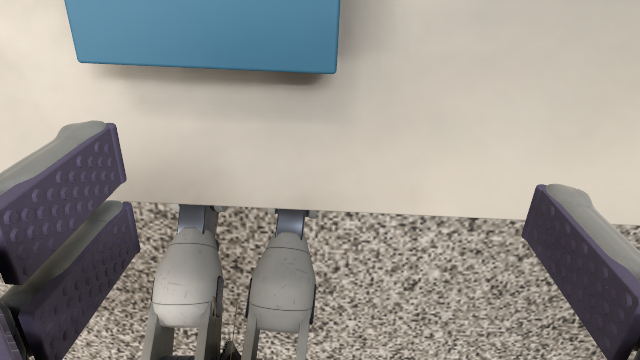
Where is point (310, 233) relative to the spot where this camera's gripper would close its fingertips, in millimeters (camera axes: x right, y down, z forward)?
(-31, 153, 1167)

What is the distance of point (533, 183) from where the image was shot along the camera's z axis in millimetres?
302

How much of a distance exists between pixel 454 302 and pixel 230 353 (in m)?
0.939

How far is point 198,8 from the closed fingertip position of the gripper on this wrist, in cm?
14.2

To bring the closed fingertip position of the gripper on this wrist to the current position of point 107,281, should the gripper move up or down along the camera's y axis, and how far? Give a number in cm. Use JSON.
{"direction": "down", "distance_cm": 2.3}

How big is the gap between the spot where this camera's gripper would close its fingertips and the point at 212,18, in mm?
138

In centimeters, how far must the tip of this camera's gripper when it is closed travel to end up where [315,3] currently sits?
12.7

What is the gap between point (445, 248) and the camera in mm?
1310

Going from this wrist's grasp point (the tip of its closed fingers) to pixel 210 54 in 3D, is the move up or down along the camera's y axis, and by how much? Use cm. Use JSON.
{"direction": "up", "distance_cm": 7.2}

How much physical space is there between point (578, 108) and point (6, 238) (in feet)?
0.987

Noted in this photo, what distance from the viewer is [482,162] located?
29.6 cm

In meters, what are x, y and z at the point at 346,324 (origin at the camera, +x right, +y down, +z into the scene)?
(0.089, 0.487, 1.470)

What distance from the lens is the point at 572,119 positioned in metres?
0.280

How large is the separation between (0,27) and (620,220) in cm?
43.0

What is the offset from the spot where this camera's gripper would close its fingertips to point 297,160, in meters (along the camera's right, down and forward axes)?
(-0.018, -0.019, 0.167)

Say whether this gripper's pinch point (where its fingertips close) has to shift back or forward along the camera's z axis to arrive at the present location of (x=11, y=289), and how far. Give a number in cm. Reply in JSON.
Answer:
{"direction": "back", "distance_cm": 3.2}

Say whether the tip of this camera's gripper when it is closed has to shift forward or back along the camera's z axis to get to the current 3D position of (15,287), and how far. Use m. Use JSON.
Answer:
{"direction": "back", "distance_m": 0.032}

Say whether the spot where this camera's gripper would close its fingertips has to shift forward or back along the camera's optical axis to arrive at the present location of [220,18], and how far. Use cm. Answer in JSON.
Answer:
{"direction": "forward", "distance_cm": 8.9}

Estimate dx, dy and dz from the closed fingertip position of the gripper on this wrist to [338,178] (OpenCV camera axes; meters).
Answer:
(0.011, -0.007, 0.173)

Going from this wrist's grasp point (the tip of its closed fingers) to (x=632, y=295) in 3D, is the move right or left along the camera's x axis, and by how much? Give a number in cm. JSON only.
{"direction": "right", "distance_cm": 6.0}
